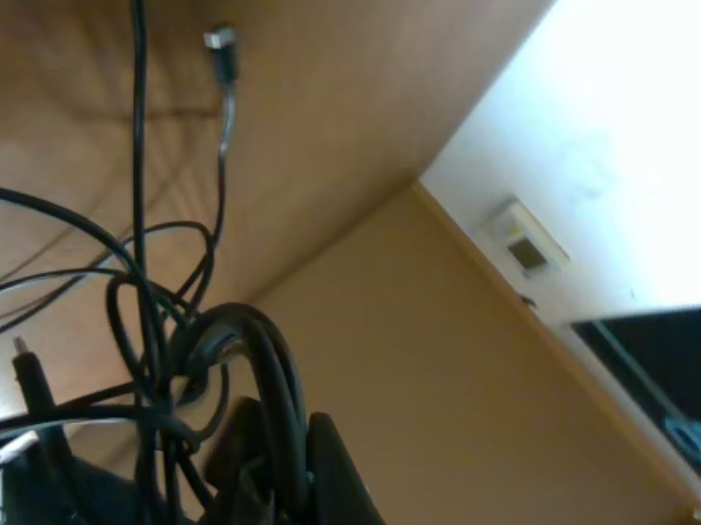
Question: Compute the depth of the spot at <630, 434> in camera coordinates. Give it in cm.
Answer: 101.1 cm

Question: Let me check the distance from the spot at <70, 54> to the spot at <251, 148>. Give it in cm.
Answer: 16.3 cm

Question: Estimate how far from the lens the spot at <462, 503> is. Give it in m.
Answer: 0.939 m

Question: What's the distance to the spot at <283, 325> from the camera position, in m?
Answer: 0.961 m

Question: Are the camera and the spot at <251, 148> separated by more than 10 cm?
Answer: Yes

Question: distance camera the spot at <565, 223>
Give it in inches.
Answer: 30.6 in

